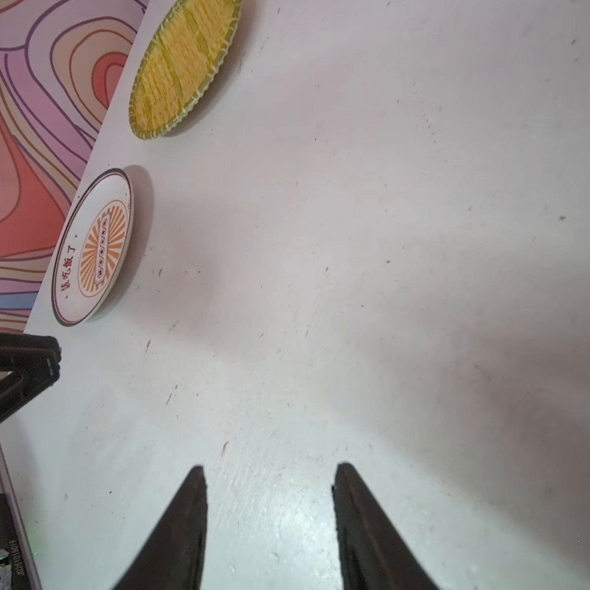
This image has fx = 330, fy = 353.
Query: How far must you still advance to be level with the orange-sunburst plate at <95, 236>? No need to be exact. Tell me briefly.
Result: About 33 centimeters along the axis.
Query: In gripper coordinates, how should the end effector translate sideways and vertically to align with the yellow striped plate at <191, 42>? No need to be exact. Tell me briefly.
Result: You'd move 9 centimeters to the left and 16 centimeters up.
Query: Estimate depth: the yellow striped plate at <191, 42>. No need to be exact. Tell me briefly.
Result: The yellow striped plate at <191, 42> sits about 37 centimeters away.
